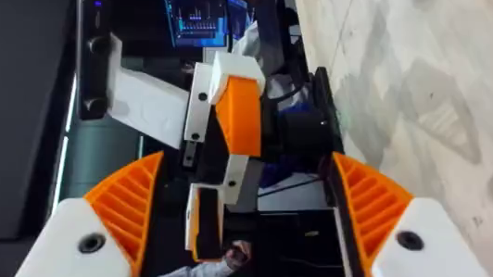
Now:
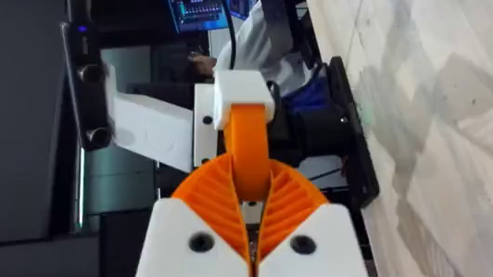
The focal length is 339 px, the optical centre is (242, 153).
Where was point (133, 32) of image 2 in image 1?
[130, 42]
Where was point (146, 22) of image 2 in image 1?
[144, 33]
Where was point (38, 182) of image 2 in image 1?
[14, 180]
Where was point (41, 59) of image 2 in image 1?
[33, 58]
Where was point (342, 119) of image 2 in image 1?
[322, 123]
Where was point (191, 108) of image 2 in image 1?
[187, 88]
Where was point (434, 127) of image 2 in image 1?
[399, 123]
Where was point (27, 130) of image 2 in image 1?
[10, 126]
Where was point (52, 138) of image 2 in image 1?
[35, 137]
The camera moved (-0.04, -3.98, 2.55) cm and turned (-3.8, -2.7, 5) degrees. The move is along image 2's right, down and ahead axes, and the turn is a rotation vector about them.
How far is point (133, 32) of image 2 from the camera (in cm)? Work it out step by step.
Same point in image 1: (130, 42)
Lens distortion: small
With the camera's turn undone = (130, 42) rotated by (3.8, 2.7, -5) degrees = (135, 28)
Disparity in y = 28 − 32 = -4 px, too small to triangulate
Estimated depth ≈ 219.8 cm
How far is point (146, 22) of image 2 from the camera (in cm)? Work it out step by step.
Same point in image 1: (144, 33)
Lens distortion: small
With the camera's turn undone = (144, 33) rotated by (3.8, 2.7, -5) degrees = (148, 17)
Disparity in y = 17 − 22 = -5 px, too small to triangulate
Estimated depth ≈ 217.9 cm
